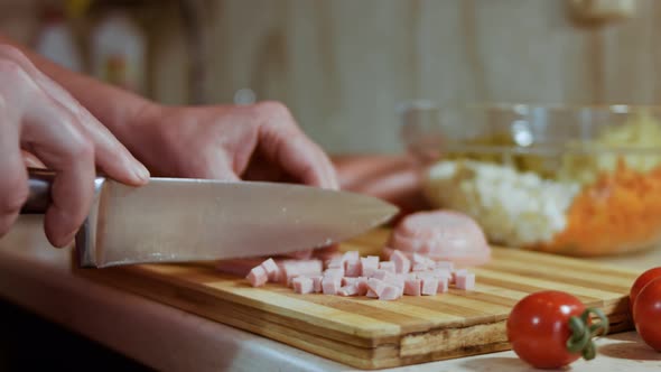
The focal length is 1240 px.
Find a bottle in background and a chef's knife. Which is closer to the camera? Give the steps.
Bottle in background: at (119, 52), depth ≈ 175.2 cm
Chef's knife: at (210, 220), depth ≈ 79.6 cm
Comparison: 79.6 < 175.2
Answer: chef's knife
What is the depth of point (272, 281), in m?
0.796
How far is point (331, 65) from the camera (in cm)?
152.8
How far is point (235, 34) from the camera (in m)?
1.712
